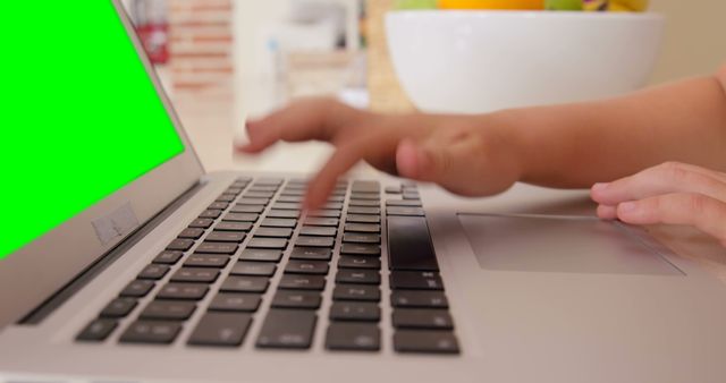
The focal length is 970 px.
Camera-to-surface at (47, 209) range? A rough figure will do. Say it as you would aloud. three hundred fifty-nine millimetres
depth from camera for the laptop keyboard at (304, 269)
A rough figure will do. Say it as you would aloud. three hundred sixty-one millimetres
Guess how far the black keyboard key at (221, 330) is from the lens. A rough figure will do. Say it as you would aloud. three hundred eight millimetres
Where along the depth axis is the surface at (60, 205), counting from the camera? A rough figure will do. Say it as you would aloud. three hundred sixty-eight millimetres
Give the depth of the surface at (570, 138) relative to the camera. A rough figure will do. Say it as you would aloud. four hundred eighty-seven millimetres
is the surface at (38, 3) closer than 900 millimetres to the camera
True or false? true
How far does the laptop keyboard at (304, 269) sit from the black keyboard key at (221, 330)? A rough figure will do. Say it as you would aloud. sixty millimetres
